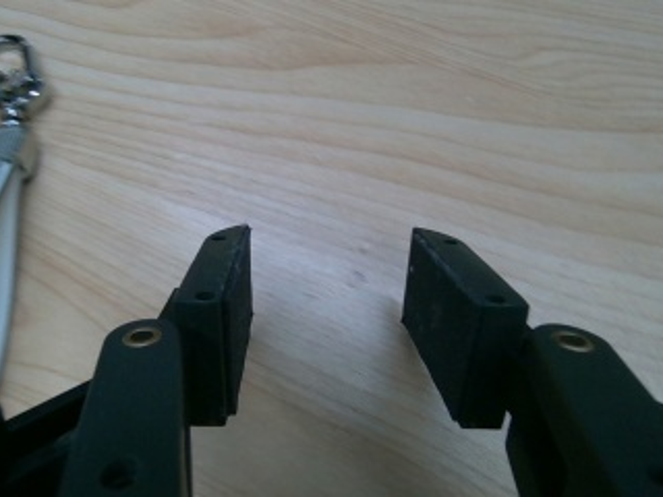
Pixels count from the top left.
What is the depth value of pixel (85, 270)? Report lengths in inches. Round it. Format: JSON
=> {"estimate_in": 5}
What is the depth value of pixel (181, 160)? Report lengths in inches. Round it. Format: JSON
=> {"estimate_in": 5}
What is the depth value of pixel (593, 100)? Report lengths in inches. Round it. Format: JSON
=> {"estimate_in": 6}
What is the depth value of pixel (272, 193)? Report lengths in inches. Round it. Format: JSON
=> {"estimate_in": 5}
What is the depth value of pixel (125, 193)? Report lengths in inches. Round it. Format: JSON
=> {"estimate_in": 5}
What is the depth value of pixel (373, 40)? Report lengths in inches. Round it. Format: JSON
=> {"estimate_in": 7}
